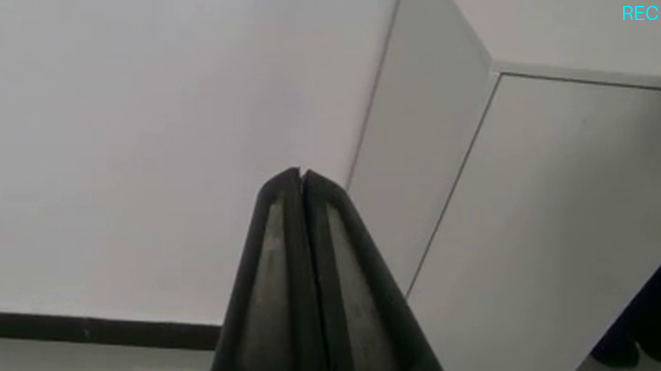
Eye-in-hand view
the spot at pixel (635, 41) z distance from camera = 532 mm
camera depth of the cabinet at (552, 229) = 583 mm
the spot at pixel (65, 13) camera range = 672 mm
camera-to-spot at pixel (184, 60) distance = 728 mm
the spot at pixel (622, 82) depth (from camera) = 487 mm
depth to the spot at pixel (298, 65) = 753 mm
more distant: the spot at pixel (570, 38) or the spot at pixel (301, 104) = the spot at pixel (301, 104)
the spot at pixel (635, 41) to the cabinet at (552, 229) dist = 170 mm
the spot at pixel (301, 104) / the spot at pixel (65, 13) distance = 303 mm
